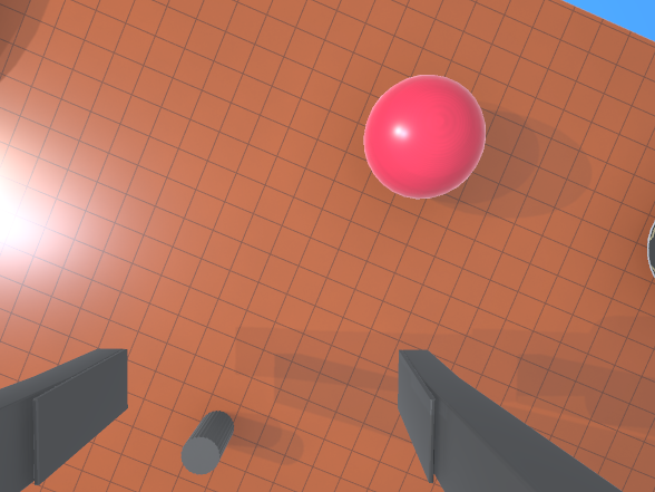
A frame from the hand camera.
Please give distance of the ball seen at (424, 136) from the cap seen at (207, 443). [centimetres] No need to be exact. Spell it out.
Fifteen centimetres

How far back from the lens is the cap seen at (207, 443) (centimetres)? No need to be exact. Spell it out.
Fifteen centimetres

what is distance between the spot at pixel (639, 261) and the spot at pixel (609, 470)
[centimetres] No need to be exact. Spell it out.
Ten centimetres

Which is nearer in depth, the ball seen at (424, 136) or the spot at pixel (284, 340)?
The ball seen at (424, 136)

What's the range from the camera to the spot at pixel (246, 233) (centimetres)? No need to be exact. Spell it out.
Seventeen centimetres

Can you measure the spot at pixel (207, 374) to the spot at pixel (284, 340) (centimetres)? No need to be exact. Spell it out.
Four centimetres

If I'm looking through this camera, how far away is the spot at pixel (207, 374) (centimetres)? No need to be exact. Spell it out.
Eighteen centimetres

